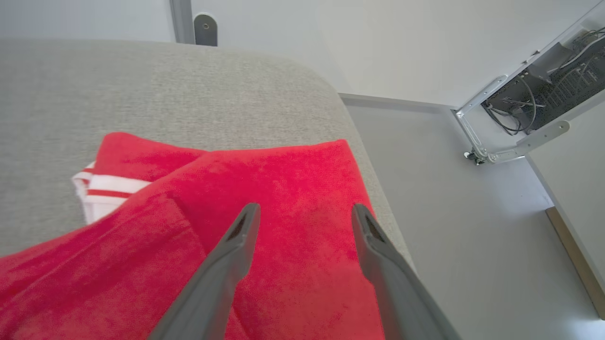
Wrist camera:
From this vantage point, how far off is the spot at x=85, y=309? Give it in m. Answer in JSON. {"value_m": 0.099}
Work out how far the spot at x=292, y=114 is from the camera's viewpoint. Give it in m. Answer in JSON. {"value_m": 0.265}
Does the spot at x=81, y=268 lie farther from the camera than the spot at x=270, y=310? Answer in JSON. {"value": false}
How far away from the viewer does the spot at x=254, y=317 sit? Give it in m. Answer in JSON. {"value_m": 0.133}
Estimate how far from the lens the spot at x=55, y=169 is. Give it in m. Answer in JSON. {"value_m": 0.157}
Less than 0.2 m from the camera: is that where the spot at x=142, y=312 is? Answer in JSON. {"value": true}
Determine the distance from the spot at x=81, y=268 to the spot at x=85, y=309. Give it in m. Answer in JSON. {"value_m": 0.018}
